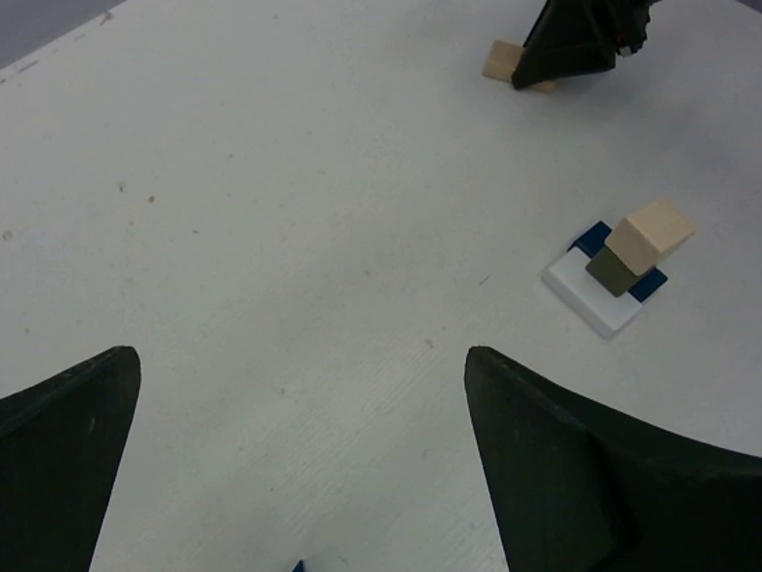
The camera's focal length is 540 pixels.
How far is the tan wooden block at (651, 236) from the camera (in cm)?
30.9
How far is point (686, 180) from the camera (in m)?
0.421
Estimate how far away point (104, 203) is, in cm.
41.2
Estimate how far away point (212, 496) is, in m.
0.321
